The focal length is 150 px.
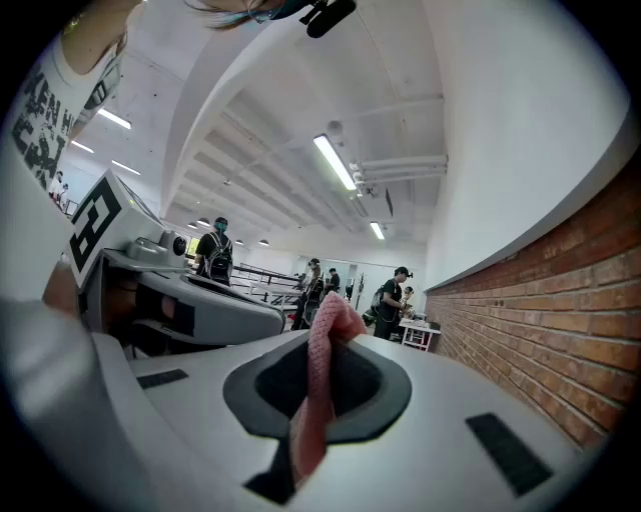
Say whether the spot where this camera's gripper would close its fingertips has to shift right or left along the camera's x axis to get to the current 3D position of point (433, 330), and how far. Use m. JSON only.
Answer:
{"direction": "right", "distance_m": 1.628}

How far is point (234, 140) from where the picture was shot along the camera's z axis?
2224 millimetres

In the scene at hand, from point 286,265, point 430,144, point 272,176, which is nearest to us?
point 430,144

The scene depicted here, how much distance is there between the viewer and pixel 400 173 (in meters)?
1.904

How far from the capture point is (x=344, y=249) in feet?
18.048

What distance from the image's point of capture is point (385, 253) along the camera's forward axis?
5.149m

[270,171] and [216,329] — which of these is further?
[270,171]

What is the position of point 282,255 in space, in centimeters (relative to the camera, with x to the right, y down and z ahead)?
(-139.4, 9.1, 521.0)

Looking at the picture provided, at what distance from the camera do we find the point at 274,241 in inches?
212.85

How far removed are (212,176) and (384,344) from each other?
190.30 inches

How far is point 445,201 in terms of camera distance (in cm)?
179.0

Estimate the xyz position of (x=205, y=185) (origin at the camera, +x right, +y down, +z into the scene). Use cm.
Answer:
(-326.2, -189.2, 338.1)

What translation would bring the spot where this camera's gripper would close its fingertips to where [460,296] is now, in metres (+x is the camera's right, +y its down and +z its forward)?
(1.467, 0.410, 1.123)

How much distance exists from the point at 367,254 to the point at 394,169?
3.749 metres

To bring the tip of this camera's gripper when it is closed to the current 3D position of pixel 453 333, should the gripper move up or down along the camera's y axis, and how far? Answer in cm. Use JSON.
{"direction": "down", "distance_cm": 80.2}

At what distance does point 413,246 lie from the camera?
16.082 feet

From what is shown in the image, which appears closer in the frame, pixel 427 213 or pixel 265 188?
pixel 427 213

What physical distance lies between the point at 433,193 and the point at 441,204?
57.1 cm

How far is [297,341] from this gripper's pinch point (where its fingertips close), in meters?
0.025

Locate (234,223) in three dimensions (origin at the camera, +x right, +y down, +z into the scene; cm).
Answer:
(-330.2, -111.3, 515.8)

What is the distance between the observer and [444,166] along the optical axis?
1.483 m

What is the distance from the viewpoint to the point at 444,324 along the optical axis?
1.604 metres

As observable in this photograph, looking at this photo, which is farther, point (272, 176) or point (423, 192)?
point (272, 176)

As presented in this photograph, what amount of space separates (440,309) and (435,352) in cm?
73.0

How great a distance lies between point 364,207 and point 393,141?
1521mm

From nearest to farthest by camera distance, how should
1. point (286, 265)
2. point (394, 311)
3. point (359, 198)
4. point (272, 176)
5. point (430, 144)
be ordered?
point (430, 144), point (394, 311), point (359, 198), point (272, 176), point (286, 265)

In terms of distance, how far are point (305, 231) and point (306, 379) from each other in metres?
5.719
